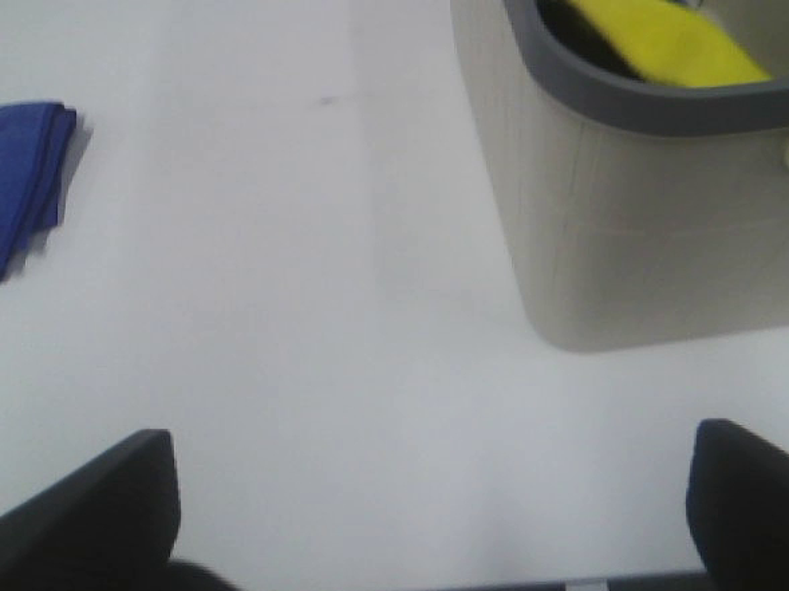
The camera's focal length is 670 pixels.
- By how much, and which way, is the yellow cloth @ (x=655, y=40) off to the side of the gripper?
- Looks like 116 mm to the right.
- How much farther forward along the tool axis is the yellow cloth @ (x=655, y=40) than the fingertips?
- The yellow cloth @ (x=655, y=40) is 249 mm ahead.
